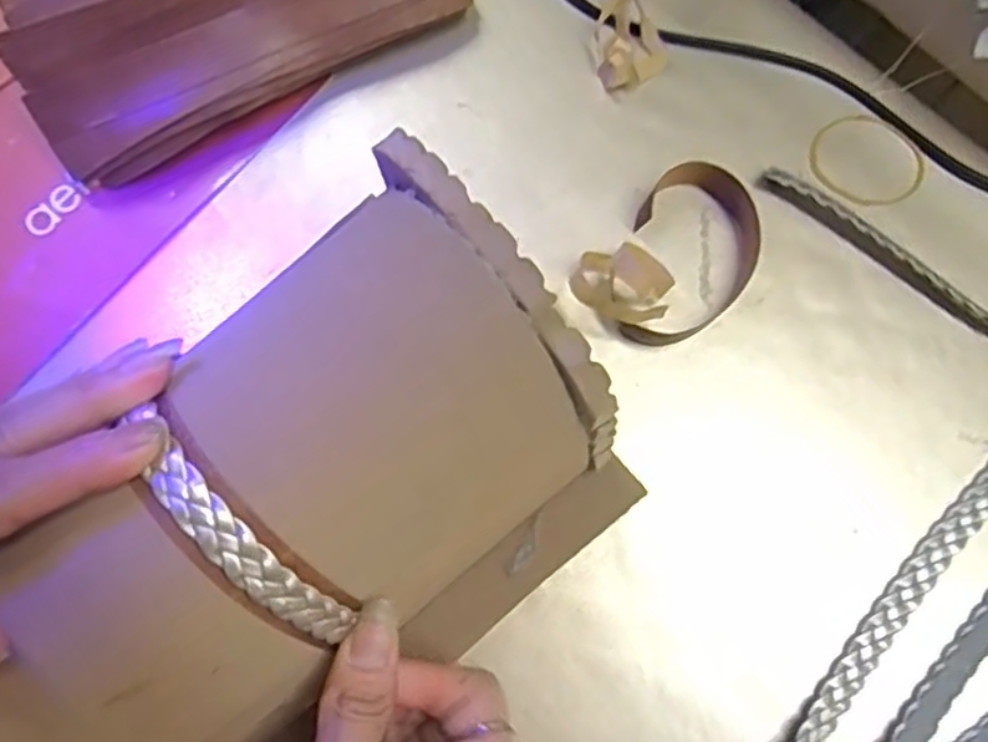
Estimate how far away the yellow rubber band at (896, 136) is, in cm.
35.2
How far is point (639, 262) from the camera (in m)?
0.315
